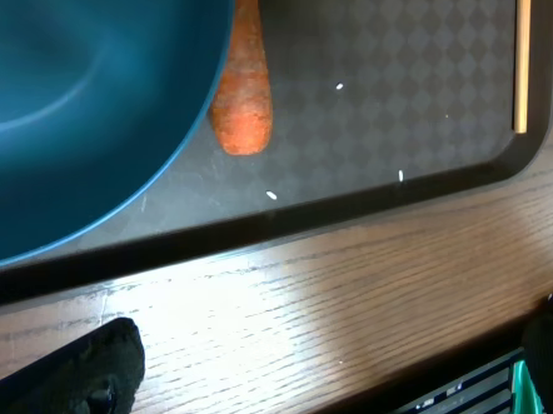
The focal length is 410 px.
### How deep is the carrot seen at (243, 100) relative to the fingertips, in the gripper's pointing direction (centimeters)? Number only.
10.5

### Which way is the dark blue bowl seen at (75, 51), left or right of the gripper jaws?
left

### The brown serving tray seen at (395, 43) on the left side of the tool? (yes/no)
No.

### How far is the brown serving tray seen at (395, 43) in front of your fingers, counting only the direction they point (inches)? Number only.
6.9

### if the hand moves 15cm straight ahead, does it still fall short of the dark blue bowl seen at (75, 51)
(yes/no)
No.

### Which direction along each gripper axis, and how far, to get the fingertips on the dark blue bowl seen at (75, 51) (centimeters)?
10.8 to the left, 5.2 up and 10.9 forward

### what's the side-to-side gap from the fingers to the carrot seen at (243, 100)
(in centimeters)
3.8 to the left

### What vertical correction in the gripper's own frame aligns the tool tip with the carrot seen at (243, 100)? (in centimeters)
3.2 up

